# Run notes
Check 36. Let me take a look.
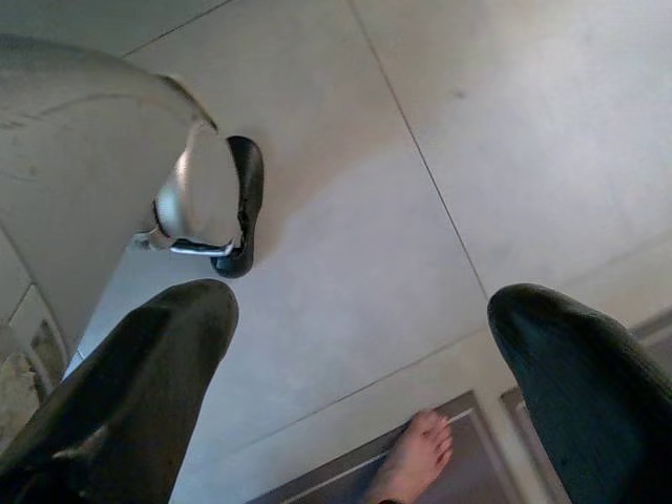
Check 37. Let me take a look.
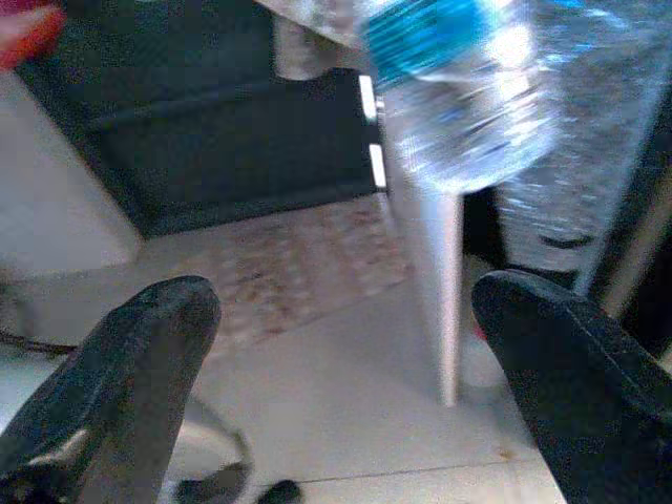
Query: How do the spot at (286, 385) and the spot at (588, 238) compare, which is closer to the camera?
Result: The closer one is the spot at (588, 238).
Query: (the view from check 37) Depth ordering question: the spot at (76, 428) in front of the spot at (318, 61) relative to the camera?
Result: Yes.
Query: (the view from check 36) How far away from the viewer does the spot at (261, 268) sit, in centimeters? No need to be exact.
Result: Maybe 61 cm.
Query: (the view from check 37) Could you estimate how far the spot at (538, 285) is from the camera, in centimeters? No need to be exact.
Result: I'd say 9 cm.
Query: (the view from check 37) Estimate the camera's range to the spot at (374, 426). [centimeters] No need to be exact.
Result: That's 82 cm.
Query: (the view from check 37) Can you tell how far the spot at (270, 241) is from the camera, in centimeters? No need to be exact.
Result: It's 120 cm away.
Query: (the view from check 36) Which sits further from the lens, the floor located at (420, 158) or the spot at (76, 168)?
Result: Probably the floor located at (420, 158).
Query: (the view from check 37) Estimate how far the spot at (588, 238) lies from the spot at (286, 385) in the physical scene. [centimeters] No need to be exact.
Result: Looks like 70 cm.
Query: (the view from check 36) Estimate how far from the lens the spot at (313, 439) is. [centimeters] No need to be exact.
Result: Approximately 67 cm.
